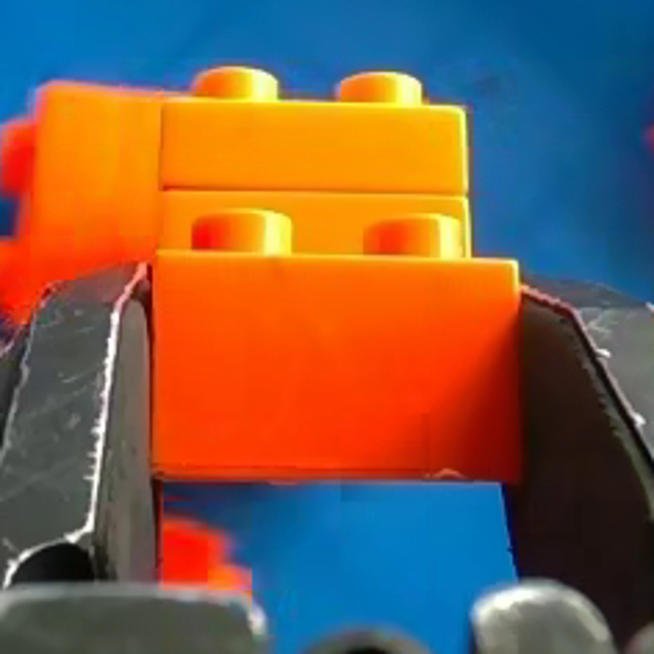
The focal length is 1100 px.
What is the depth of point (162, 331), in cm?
9.4
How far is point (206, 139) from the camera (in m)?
0.11
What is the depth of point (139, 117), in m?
0.13
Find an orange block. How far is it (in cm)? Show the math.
Position in the image: (336, 364)
Edge pixels: (153, 344), (513, 347)
Apparent size = sqrt((513 - 153)**2 + (347 - 344)**2) = 360 px
Actual size ~ 3.1 cm
Distance from the camera = focal length * actual size / apparent size = 1100 * 3.1 / 360 = 9.5 cm
